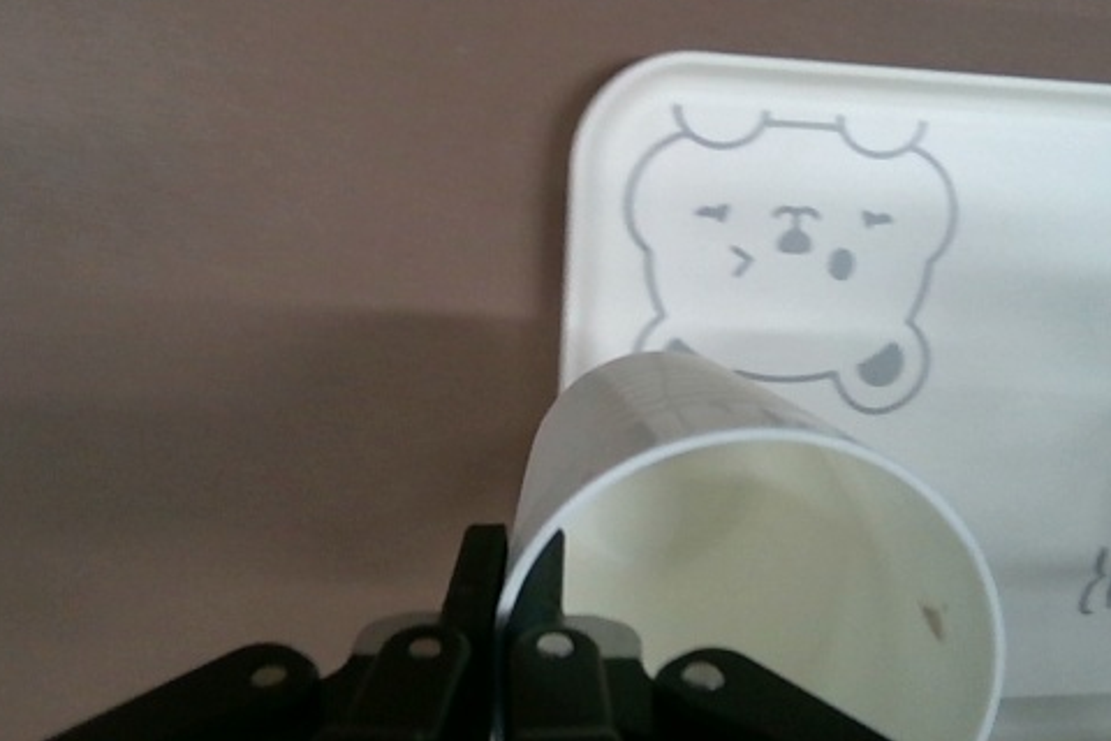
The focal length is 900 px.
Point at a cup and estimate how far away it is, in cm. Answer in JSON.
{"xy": [727, 522], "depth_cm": 22.3}
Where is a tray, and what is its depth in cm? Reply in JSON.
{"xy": [1026, 283], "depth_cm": 27.7}
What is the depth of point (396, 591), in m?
0.261
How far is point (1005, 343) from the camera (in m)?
0.278
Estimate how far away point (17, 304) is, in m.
0.238
